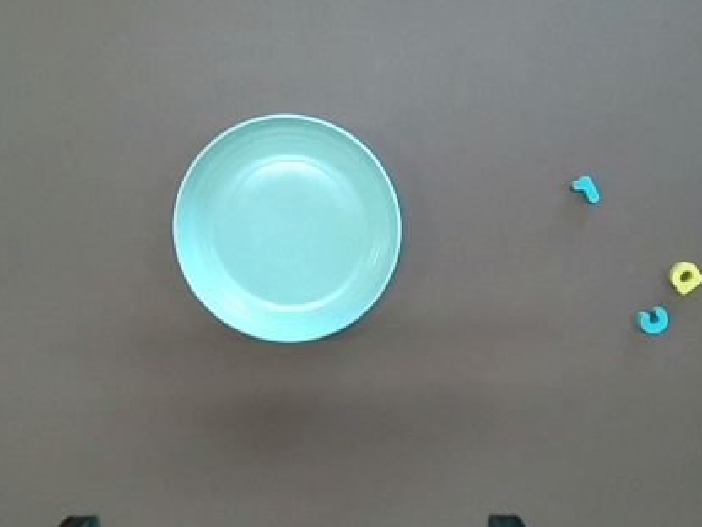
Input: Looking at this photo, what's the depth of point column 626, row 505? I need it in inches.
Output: Approximately 24.7 in.
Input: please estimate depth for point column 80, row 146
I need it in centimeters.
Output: Looks like 58.2 cm.
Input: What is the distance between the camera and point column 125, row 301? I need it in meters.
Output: Close to 0.602 m.
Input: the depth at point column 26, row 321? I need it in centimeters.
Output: It's about 60.4 cm away.
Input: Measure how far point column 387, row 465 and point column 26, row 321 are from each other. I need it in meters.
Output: It comes to 0.368 m.
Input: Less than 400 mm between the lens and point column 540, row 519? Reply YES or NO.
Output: NO.
